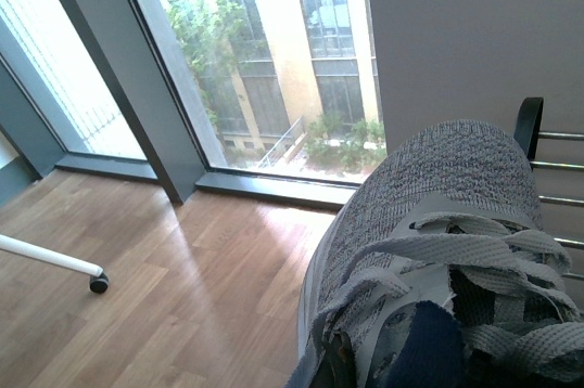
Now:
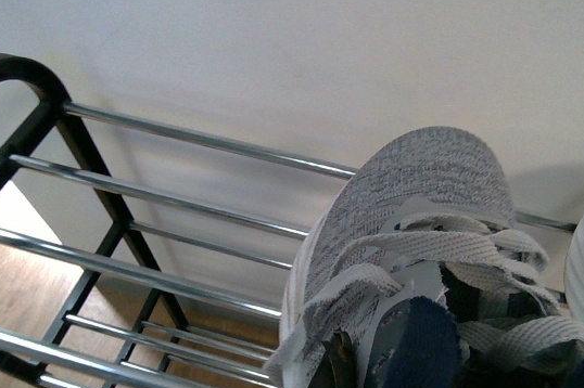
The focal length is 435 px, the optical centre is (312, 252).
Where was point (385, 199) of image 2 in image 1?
moved
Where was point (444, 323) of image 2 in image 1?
on the gripper
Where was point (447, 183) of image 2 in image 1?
moved
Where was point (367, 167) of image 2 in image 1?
moved
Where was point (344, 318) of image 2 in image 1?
on the gripper
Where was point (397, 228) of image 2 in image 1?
moved
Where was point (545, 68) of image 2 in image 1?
out of view
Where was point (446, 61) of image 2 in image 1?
out of view
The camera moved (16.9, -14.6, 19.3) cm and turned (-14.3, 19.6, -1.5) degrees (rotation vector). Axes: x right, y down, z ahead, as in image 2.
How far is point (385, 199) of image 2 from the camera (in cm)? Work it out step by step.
Match in image 1: it moved, so can't triangulate
Depth ~ 14.6 cm
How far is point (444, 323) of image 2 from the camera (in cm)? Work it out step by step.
Match in image 1: it moves with the camera, so can't triangulate
Depth ~ 6.7 cm
